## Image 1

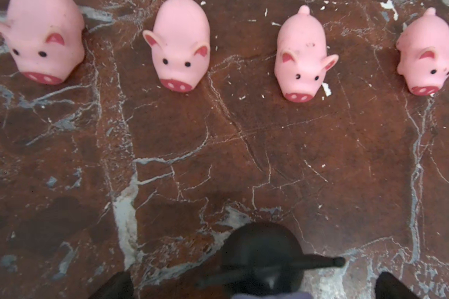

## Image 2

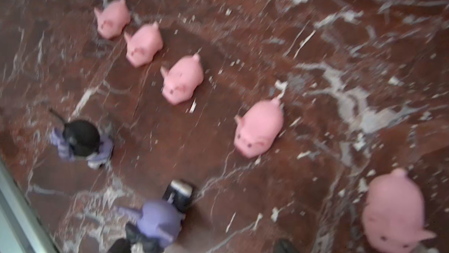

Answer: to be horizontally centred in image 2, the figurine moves right.
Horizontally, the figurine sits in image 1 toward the right.
